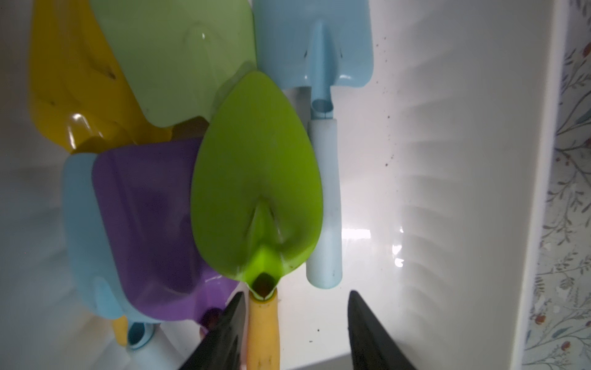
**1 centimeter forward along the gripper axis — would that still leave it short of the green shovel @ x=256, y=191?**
yes

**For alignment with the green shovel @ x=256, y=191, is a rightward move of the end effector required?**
no

